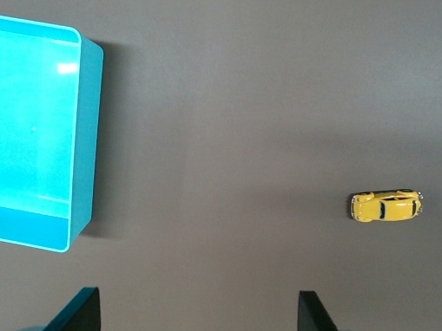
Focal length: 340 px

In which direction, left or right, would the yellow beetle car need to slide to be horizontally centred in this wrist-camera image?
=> left
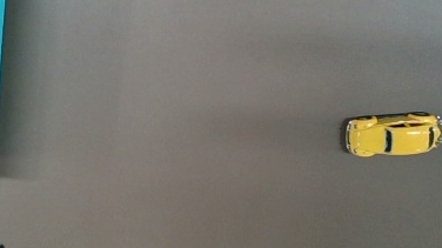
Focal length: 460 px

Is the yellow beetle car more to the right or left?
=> right
